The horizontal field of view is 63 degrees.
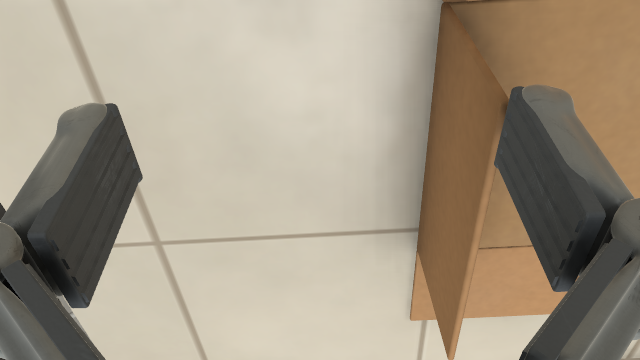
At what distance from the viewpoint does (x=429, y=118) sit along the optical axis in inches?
8.97

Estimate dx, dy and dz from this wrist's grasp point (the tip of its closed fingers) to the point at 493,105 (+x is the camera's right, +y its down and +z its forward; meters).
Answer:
(0.051, -0.009, 0.013)

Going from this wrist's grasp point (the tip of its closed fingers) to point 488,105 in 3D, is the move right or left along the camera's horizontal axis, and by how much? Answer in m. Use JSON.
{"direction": "right", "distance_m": 0.051}

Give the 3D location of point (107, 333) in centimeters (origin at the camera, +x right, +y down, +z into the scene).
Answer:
(-13.8, 10.0, 33.8)

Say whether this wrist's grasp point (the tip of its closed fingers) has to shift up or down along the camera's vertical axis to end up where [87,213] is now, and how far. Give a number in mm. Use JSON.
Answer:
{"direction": "down", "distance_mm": 20}

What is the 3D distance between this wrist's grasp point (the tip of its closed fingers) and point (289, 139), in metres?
0.099

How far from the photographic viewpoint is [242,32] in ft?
0.654

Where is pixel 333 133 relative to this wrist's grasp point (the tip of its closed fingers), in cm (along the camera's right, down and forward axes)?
(0.7, -0.8, 9.7)

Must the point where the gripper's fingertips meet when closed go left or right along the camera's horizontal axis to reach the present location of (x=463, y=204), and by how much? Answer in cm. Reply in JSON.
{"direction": "right", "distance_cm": 5.3}

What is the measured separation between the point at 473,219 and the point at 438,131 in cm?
4.9

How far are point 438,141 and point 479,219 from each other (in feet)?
0.168

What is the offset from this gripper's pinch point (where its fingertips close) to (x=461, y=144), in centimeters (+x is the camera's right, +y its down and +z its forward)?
(5.1, 0.0, 4.7)

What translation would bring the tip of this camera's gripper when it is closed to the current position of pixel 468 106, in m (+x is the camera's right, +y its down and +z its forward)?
(0.050, -0.012, 0.036)

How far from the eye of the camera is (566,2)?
190 mm

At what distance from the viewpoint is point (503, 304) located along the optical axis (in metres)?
0.318

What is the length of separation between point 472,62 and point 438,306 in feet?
0.413

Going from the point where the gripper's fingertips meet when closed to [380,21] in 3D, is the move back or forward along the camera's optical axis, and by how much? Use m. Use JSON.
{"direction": "forward", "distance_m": 0.062}

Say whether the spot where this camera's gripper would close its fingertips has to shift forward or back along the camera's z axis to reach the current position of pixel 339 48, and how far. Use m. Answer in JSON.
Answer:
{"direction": "forward", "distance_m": 0.069}

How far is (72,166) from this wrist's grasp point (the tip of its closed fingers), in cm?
5.8

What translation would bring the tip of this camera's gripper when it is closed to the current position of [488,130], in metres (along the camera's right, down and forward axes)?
(0.051, -0.002, 0.019)
